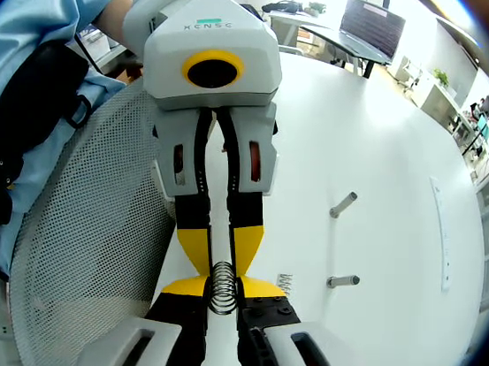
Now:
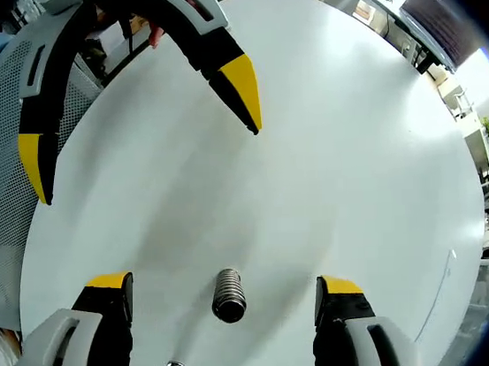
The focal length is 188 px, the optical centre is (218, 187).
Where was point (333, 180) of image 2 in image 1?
[346, 160]
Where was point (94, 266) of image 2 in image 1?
hidden
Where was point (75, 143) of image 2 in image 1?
hidden
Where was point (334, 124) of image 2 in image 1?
[335, 135]
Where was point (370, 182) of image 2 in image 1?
[361, 156]
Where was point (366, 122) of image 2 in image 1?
[348, 129]
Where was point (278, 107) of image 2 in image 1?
[309, 135]
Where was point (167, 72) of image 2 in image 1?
hidden
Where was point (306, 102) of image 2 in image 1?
[319, 129]
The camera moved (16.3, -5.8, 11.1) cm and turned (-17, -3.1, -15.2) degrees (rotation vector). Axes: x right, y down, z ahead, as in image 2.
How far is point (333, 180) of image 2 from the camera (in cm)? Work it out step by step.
In image 1: (346, 160)
Lens distortion: too large to triangulate
Estimated depth: about 14.3 cm
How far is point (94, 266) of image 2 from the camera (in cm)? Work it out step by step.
In image 1: hidden, so can't triangulate
Estimated depth: about 12.9 cm
